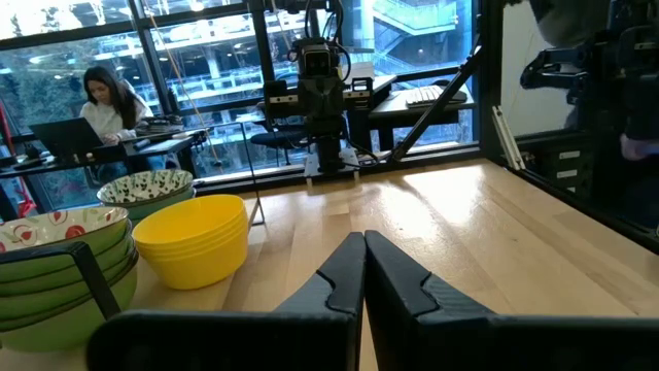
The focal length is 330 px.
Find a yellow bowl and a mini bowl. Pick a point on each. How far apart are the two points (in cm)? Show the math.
Yellow bowl: pixel (193, 272), depth ≈ 34.7 cm
Mini bowl: pixel (145, 187), depth ≈ 49.2 cm
Offset across the image ≈ 16.0 cm
Depth offset = 49.2 - 34.7 = 14.5 cm
Distance = sqrt(offset across the image^2 + depth offset^2) = sqrt(16.0^2 + 14.5^2) = 21.6 cm
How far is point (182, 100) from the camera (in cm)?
304.9
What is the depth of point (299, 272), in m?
0.454
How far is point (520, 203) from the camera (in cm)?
55.7
